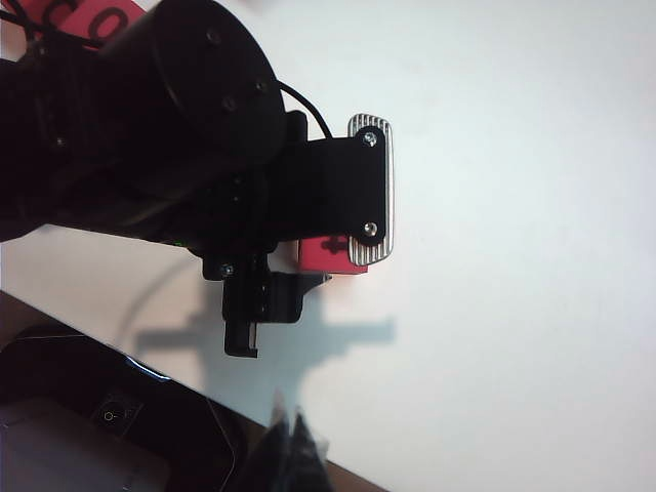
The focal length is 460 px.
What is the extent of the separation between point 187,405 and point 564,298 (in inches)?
30.86

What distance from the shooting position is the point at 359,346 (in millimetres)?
394

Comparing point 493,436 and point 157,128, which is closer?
point 157,128

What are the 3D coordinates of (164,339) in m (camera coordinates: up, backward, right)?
(-0.076, -0.373, -0.135)

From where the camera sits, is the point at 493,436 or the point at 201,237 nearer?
the point at 201,237

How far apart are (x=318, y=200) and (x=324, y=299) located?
0.177 metres

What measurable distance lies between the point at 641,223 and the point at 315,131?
1.046 feet

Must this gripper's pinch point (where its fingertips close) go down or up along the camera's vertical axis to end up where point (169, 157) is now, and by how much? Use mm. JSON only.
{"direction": "up", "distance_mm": 65}

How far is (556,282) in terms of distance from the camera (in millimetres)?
425

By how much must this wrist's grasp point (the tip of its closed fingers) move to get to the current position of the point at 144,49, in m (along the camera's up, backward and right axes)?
(0.094, -0.041, -0.047)

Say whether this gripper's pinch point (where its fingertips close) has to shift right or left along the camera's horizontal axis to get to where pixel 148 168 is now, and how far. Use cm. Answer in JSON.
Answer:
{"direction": "left", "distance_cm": 5.1}

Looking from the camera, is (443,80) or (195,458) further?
(195,458)

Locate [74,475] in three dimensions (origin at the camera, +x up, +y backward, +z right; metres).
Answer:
(-0.344, -0.695, -0.387)

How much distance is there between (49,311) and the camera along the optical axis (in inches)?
14.33

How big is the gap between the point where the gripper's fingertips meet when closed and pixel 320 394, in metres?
0.303

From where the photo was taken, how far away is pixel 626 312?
43.2 centimetres

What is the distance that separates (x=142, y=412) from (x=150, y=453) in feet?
0.262

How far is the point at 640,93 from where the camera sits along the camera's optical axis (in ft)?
1.495

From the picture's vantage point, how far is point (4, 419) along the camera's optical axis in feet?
2.357

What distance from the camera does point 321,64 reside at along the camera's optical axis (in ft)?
1.357

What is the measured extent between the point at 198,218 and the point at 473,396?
295 mm

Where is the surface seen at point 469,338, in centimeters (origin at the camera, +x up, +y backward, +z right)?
(-8.3, -40.9, 11.9)

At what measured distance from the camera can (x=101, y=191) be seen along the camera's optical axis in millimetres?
167

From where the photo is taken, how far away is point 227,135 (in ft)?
0.499

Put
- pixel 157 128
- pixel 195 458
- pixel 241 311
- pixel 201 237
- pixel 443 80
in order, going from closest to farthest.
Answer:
pixel 157 128 → pixel 201 237 → pixel 241 311 → pixel 443 80 → pixel 195 458

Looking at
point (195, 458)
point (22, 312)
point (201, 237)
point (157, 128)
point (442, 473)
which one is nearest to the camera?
point (157, 128)

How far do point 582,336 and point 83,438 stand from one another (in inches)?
32.24
